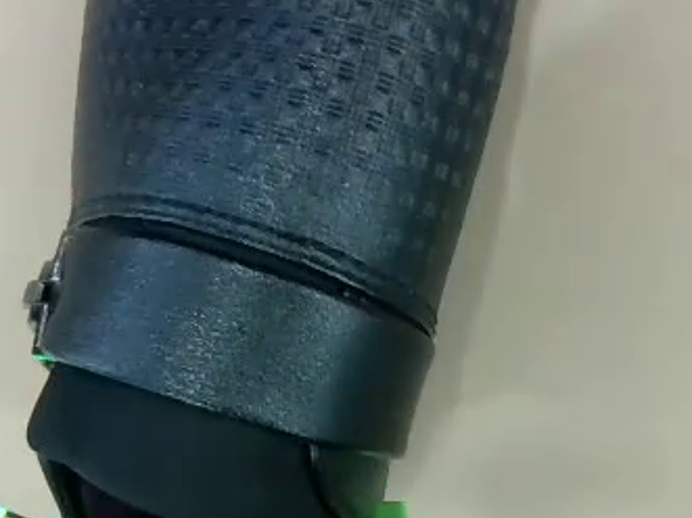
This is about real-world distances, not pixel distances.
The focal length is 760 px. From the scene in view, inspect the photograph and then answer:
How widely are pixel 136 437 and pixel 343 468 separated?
0.102ft

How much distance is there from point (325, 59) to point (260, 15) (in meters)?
0.012

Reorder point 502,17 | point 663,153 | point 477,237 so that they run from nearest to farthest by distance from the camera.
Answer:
point 502,17 → point 663,153 → point 477,237

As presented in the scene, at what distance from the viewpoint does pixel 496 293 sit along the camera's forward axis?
0.190 meters

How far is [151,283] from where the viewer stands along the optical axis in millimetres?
101

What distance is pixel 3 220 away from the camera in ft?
0.733

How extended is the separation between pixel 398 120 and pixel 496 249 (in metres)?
0.080

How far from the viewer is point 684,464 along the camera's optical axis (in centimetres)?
19.8

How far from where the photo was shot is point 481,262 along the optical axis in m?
0.187

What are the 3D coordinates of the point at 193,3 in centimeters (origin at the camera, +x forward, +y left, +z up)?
(11.1, 2.3, 4.0)

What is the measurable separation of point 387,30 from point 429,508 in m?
0.166

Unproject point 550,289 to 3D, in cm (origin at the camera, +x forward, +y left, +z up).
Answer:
(18.5, -5.1, -0.7)

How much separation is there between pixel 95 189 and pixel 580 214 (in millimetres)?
112

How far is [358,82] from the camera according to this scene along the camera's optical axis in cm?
10.9

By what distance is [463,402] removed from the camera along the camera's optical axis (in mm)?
209

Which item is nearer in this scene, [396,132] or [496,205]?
[396,132]

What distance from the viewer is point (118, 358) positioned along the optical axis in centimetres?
10.0

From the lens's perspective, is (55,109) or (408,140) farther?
(55,109)

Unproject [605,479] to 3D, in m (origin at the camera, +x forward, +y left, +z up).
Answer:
(0.208, -0.077, -0.064)

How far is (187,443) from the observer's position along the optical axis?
0.099 metres

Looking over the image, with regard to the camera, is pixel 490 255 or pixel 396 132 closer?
pixel 396 132

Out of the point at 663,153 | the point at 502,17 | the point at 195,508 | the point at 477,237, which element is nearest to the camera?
the point at 195,508
